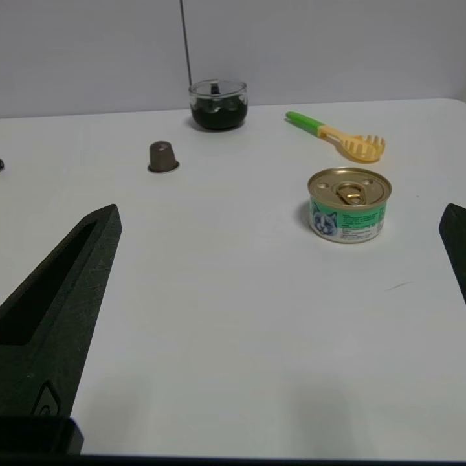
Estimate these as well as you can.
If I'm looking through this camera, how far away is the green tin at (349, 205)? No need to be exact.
34cm.
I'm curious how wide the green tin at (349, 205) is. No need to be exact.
6cm.
